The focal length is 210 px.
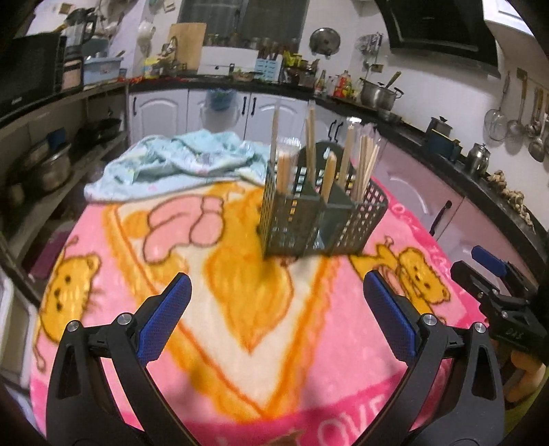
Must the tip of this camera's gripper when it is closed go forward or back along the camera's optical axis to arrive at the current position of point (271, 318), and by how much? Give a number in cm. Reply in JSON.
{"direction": "forward", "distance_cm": 10.0}

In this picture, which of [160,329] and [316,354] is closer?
[160,329]

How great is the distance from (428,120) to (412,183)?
2.513 feet

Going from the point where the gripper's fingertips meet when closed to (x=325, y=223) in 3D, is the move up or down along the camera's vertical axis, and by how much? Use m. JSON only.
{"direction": "up", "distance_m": 0.028}

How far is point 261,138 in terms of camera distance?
55.96 inches

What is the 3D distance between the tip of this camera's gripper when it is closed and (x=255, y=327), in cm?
12.7

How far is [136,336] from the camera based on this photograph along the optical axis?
0.186 feet

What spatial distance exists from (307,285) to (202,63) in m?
1.915

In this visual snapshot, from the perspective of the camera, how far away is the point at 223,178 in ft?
1.480

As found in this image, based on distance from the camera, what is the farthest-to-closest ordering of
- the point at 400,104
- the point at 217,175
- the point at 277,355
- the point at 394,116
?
the point at 400,104 → the point at 394,116 → the point at 217,175 → the point at 277,355

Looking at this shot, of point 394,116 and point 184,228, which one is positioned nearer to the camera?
point 184,228

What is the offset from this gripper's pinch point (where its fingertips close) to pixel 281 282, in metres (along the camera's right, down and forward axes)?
(0.010, 0.052, 0.146)

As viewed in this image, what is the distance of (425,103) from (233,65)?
1.511 metres

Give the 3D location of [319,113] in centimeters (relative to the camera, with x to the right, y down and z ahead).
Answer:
(28.4, -66.1, 120.2)

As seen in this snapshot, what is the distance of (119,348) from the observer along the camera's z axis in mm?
47

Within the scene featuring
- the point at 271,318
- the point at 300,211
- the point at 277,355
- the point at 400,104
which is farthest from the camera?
the point at 400,104

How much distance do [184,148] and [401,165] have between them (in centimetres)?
70.2

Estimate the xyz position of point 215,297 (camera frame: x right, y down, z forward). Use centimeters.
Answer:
(-7.2, 9.7, 23.8)

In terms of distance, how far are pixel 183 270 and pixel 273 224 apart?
136mm

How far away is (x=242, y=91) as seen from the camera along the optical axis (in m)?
1.180

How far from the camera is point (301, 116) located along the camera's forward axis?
1.361 meters

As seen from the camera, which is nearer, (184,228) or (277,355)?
(277,355)

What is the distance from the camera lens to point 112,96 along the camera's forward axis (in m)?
0.904

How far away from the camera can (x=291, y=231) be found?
0.285 m

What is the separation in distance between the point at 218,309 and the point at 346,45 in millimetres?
2263

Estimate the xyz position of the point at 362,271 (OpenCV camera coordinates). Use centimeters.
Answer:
(14.3, 8.6, 31.6)

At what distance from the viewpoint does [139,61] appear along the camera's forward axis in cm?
107.2
